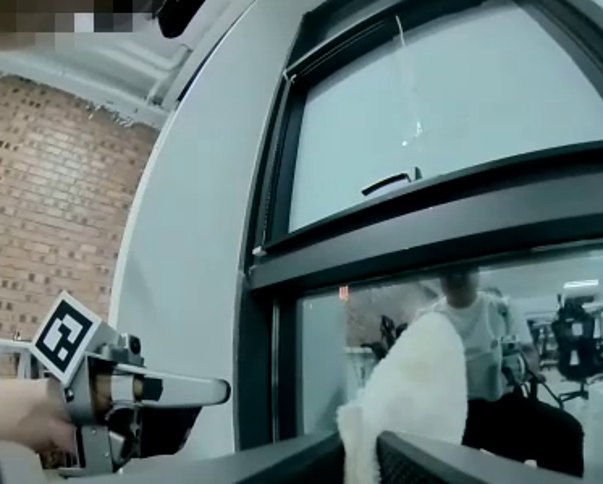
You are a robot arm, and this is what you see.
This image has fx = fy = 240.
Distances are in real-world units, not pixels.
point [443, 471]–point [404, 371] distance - 6.6 centimeters
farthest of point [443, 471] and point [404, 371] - point [404, 371]
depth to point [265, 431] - 55.3 centimeters
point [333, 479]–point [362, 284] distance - 50.3 centimeters
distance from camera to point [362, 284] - 55.3 centimeters
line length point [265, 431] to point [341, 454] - 64.8 centimeters
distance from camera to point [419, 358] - 10.9 centimeters
